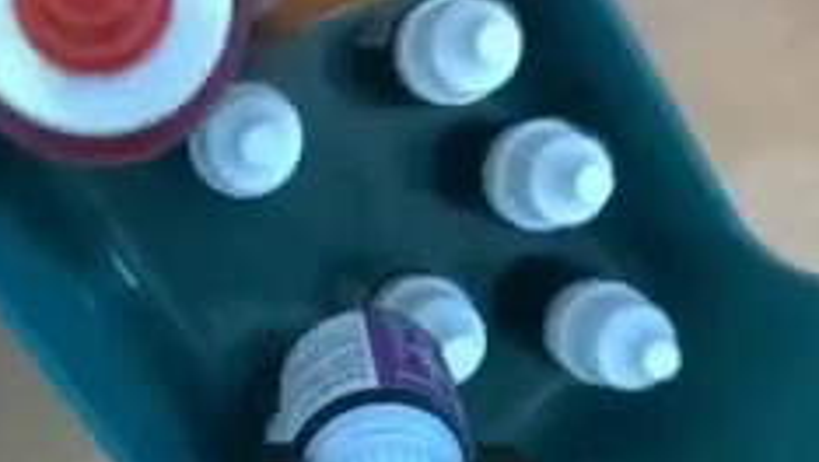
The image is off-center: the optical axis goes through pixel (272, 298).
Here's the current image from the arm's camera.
Give the position of the small white-capped bottle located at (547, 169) in the camera frame (x right, y down, z forward), in millimeters. -> [43, -20, 176]
